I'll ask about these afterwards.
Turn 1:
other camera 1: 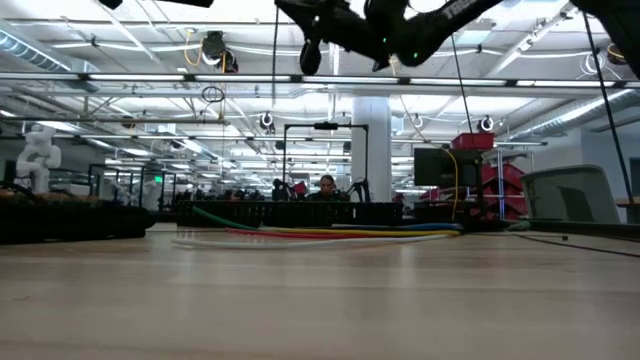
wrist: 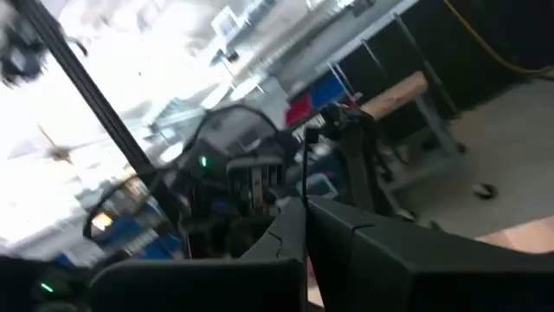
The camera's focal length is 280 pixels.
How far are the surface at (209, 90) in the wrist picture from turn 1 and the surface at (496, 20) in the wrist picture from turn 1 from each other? 383 centimetres
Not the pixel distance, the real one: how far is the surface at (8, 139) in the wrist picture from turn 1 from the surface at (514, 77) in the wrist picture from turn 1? 562 centimetres
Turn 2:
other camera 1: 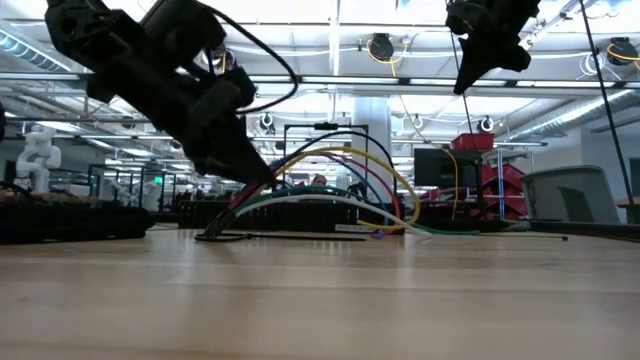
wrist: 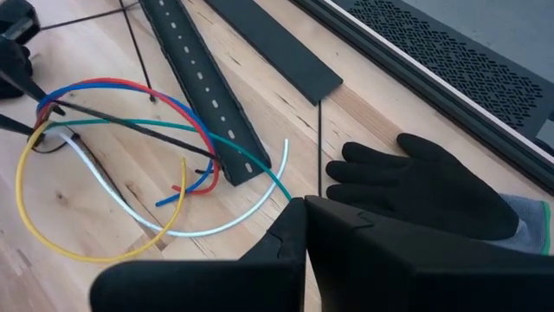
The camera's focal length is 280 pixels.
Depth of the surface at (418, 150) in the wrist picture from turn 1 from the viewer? 264 centimetres
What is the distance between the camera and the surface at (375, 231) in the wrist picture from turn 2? 6 centimetres
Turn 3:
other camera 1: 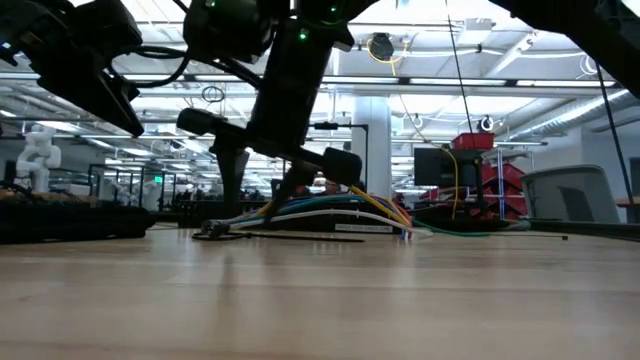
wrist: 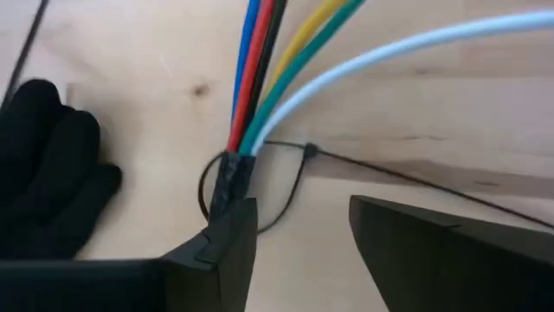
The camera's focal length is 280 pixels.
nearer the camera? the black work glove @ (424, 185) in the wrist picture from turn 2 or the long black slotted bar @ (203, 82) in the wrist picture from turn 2 the black work glove
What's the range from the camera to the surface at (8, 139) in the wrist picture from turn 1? 279 centimetres
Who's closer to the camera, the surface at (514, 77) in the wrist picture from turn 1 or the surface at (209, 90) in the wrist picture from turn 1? the surface at (514, 77) in the wrist picture from turn 1
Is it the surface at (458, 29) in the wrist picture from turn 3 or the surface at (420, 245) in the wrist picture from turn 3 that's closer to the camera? the surface at (420, 245) in the wrist picture from turn 3
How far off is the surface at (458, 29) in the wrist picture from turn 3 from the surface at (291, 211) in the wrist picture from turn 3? 10 centimetres
